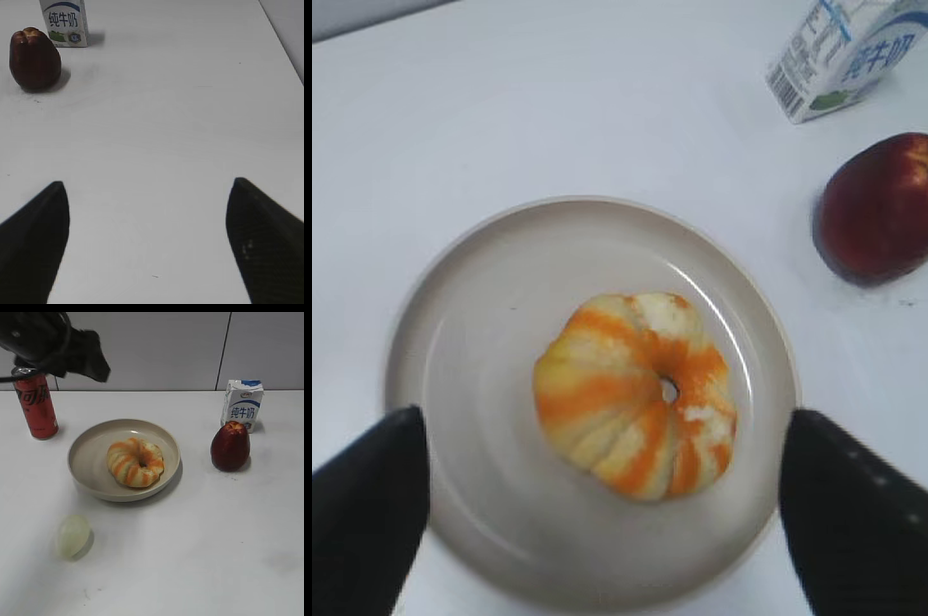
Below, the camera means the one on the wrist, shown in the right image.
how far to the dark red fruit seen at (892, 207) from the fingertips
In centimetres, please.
The dark red fruit seen at (892, 207) lies roughly 29.2 centimetres from the fingertips.

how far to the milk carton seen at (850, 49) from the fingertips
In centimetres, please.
The milk carton seen at (850, 49) lies roughly 35.1 centimetres from the fingertips.

